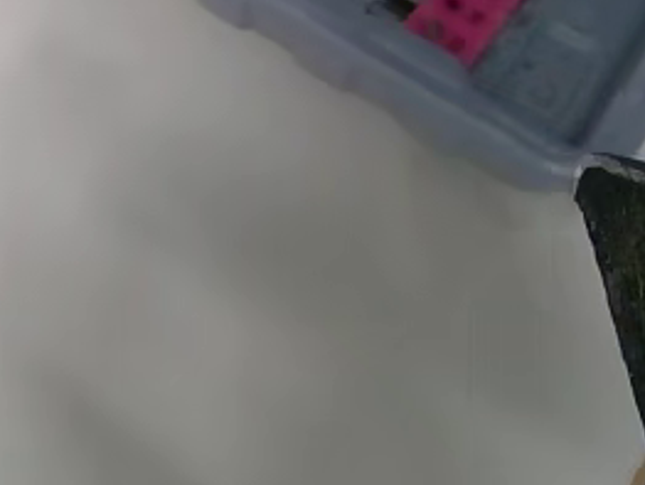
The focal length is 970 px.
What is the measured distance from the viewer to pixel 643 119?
19.6cm

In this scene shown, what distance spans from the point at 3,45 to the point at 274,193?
65 mm

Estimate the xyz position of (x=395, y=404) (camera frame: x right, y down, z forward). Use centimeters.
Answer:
(1.3, 2.9, 18.7)

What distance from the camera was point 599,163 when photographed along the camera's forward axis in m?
0.11

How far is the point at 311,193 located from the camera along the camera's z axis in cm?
19.7

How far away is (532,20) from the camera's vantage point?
211 mm

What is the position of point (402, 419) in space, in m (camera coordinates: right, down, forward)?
(0.014, 0.032, 0.186)

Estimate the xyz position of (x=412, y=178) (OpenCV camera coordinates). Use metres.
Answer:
(0.018, -0.013, 0.202)

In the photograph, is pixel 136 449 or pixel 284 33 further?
pixel 284 33

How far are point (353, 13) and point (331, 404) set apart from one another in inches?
2.93

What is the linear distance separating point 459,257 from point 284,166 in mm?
38

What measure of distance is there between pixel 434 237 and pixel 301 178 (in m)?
0.03

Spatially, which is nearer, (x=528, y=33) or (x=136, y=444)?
(x=136, y=444)

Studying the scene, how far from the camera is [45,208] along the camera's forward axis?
7.34 inches

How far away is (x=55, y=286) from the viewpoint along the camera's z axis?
18.2cm

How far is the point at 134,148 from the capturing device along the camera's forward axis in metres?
0.19

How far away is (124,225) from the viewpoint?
0.617ft

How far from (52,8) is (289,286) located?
0.08 meters

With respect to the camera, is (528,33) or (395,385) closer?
(395,385)

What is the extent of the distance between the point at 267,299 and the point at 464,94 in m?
0.05

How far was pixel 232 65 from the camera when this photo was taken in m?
0.20
